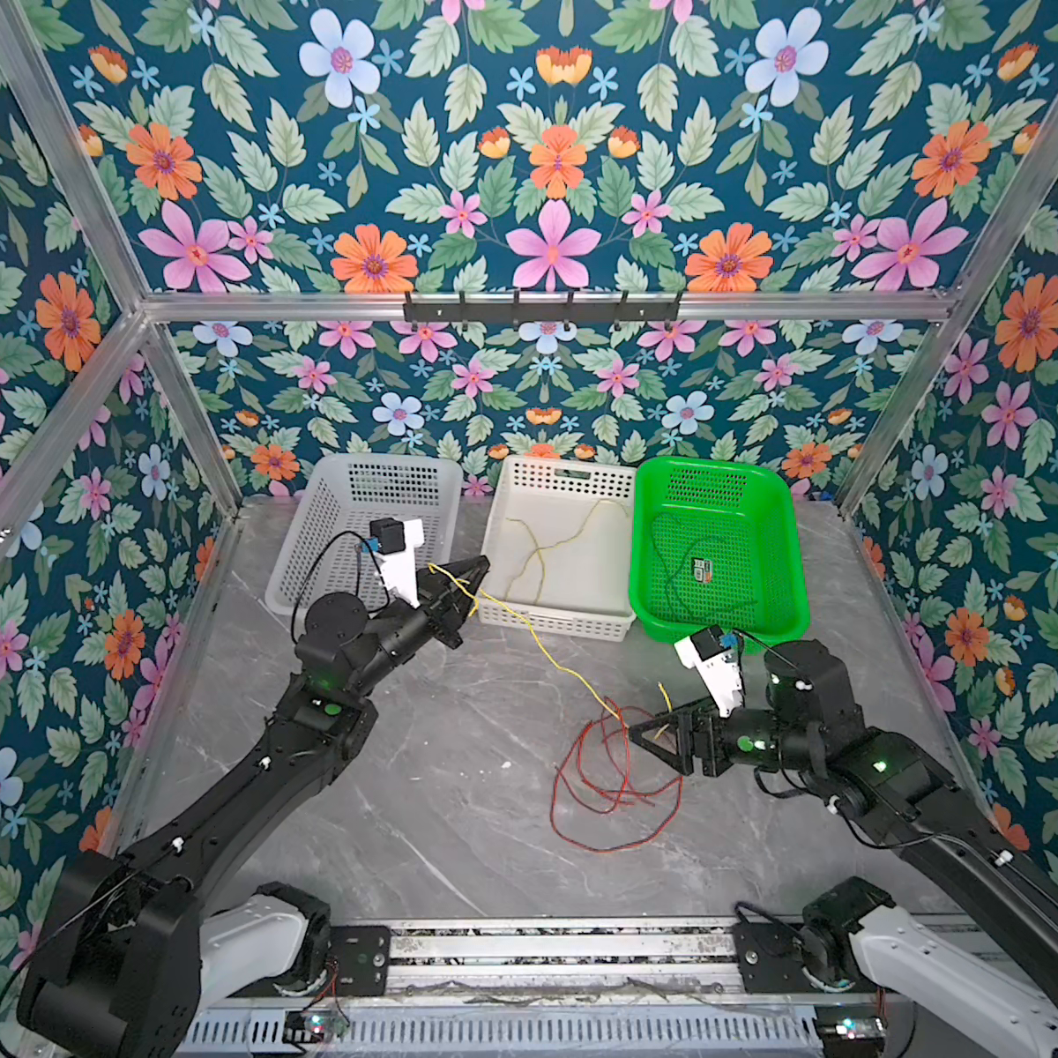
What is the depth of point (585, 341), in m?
1.013
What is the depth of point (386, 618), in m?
0.663
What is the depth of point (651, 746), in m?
0.688
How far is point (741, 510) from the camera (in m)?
1.185
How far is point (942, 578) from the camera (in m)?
1.008
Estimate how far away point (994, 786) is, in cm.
90.8
